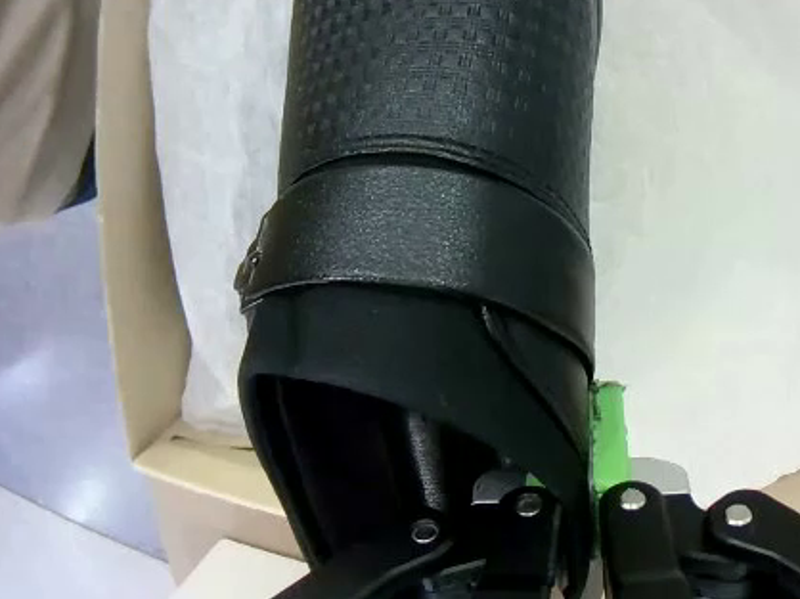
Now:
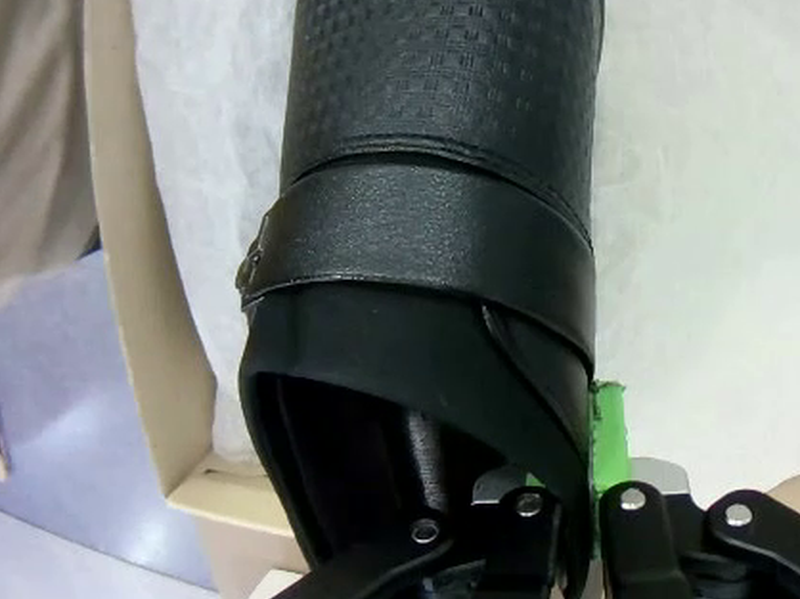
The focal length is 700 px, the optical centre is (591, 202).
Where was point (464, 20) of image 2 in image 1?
moved
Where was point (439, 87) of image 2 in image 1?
moved
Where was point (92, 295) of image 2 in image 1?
[58, 247]
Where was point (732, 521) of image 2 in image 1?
on the gripper
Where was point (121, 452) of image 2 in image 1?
[71, 407]
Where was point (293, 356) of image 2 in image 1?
on the gripper
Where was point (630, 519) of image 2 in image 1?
on the gripper
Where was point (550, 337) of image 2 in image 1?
on the gripper
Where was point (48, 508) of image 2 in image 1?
out of view
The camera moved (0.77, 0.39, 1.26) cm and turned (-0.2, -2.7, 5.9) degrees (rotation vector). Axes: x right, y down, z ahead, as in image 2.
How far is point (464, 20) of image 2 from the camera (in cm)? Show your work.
In image 1: it moved, so can't triangulate
Depth by eye ≈ 12.0 cm
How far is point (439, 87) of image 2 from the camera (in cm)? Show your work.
In image 1: it moved, so can't triangulate
Depth by eye ≈ 11.7 cm
